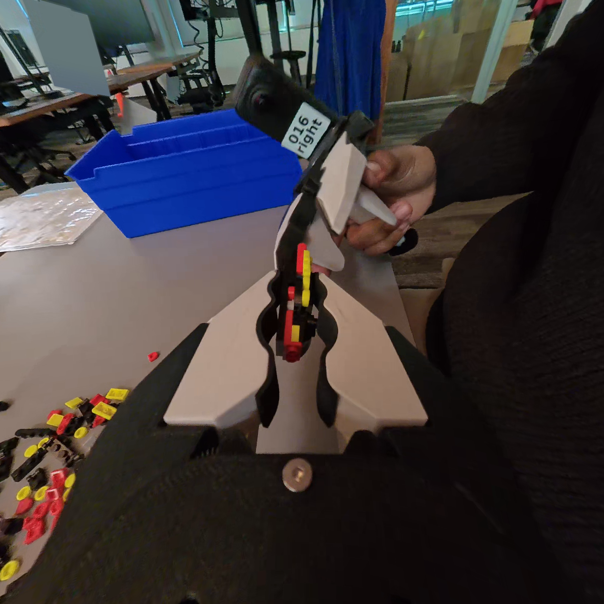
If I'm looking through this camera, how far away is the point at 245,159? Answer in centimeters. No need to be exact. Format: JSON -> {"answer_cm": 34}
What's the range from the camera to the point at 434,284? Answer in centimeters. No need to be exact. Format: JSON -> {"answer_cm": 121}
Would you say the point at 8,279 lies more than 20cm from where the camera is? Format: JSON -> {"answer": true}
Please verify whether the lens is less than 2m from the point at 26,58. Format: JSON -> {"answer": false}
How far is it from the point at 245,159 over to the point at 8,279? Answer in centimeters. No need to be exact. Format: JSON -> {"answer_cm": 37}
